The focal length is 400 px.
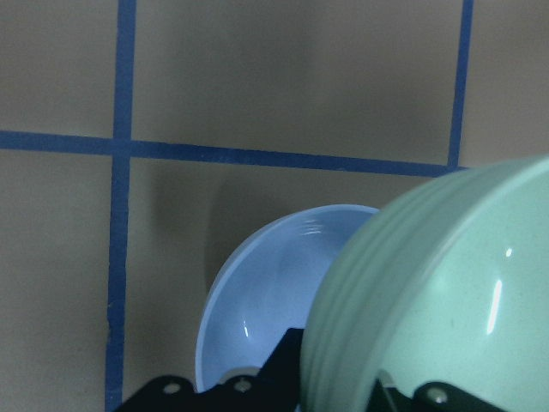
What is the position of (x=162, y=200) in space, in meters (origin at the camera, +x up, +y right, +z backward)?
(0.004, -0.070, -0.245)

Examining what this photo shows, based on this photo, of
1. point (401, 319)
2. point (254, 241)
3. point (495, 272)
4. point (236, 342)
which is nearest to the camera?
point (401, 319)

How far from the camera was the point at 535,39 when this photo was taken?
0.323 meters

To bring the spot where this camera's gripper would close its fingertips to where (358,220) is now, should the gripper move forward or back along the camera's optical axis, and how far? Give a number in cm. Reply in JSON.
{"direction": "forward", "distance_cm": 6.6}

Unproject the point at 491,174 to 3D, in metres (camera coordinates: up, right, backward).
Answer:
(0.009, 0.059, -0.110)

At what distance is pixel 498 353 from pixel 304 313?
0.418ft

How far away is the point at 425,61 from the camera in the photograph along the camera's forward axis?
0.293 meters

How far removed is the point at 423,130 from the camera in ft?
0.980

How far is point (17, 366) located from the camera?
9.06 inches

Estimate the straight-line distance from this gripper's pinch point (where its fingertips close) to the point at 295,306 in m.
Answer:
0.110

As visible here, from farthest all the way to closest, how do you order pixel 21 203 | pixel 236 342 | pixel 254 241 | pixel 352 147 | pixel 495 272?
pixel 352 147, pixel 236 342, pixel 21 203, pixel 254 241, pixel 495 272

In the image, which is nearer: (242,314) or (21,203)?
(21,203)

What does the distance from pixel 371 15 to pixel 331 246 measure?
163 mm

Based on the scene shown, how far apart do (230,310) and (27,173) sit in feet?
0.458

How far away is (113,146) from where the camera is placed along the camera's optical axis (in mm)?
234

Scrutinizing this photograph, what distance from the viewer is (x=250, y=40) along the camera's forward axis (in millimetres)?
253

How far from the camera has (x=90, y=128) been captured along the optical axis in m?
0.229

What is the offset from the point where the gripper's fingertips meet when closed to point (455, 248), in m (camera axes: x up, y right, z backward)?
(0.041, 0.060, -0.001)

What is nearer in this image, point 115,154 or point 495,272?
point 495,272

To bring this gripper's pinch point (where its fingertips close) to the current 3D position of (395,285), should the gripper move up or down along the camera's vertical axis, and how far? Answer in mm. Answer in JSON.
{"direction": "up", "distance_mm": 38}

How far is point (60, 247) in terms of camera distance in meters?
0.231

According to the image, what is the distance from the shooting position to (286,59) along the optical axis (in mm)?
261

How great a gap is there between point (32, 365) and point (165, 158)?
0.145 m

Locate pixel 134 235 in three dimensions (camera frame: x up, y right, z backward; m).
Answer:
(-0.017, -0.087, -0.243)

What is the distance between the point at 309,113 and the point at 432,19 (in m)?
0.121

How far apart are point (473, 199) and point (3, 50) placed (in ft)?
0.791
